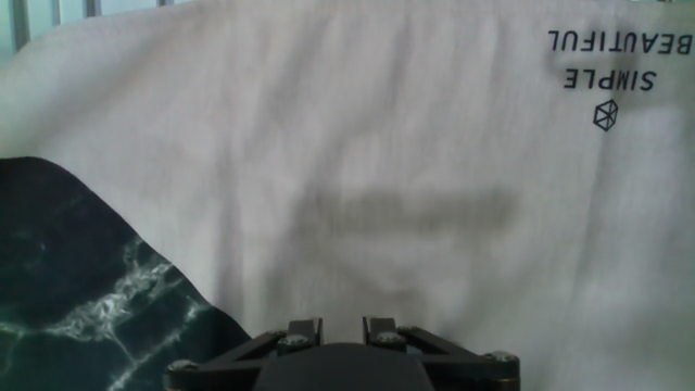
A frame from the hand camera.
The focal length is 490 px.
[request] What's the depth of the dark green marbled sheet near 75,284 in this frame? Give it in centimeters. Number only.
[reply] 31.0
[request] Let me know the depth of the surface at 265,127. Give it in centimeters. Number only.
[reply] 28.7
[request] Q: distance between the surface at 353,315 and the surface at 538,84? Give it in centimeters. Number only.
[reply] 18.2
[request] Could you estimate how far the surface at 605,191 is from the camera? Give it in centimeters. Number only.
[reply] 30.2
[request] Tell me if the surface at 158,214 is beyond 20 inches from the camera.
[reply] Nope
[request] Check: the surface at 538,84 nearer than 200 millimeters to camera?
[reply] Nope
